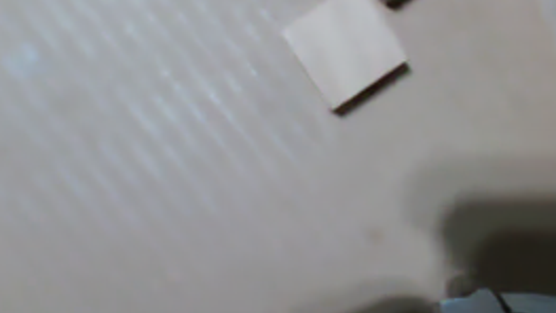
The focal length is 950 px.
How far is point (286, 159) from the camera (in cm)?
32.7
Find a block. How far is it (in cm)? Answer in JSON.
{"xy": [345, 43], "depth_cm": 29.9}
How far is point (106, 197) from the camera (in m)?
0.325
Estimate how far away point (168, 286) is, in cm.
32.5
